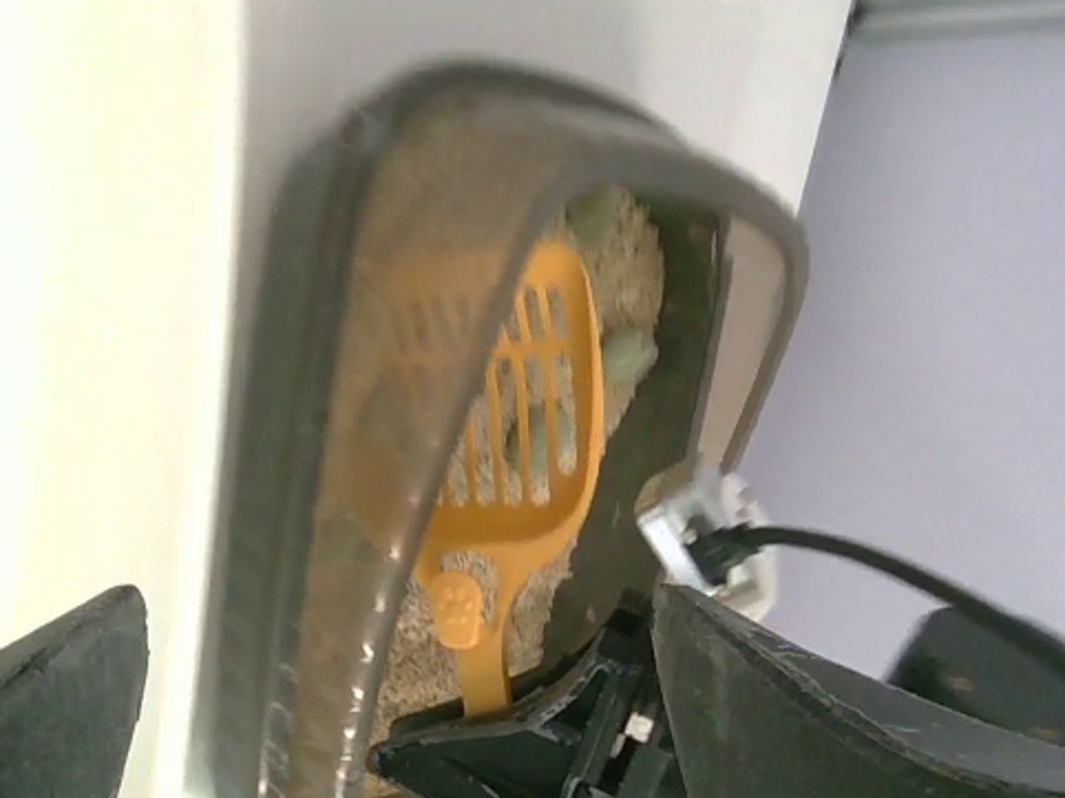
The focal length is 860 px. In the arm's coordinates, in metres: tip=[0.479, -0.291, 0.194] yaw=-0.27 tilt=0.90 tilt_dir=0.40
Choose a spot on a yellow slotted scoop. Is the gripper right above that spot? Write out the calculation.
Yellow slotted scoop: pixel (515, 498)
Going straight down, the gripper lands at: (17, 425)
Gap right in the image ≈ 0.139 m
Gap up in the image ≈ -0.039 m
Image right, in the arm's axes = (cos(yaw), sin(yaw)) = (cos(-0.27), sin(-0.27)) = (0.964, -0.267)
Image up, in the arm's axes = (-sin(yaw), cos(yaw)) = (0.267, 0.964)
Move = gap right * image right + gap up * image up = 0.139 * (0.964, -0.267) + (-0.039) * (0.267, 0.964) = (0.124, -0.075) m
Goal = tip + move = (0.479, -0.291) + (0.124, -0.075) = (0.603, -0.366) m
Length of the move = sqrt(0.124^2 + (-0.075)^2) = 0.145 m
Lined up (within 0.02 m)? 0.145 >= 0.02, so no
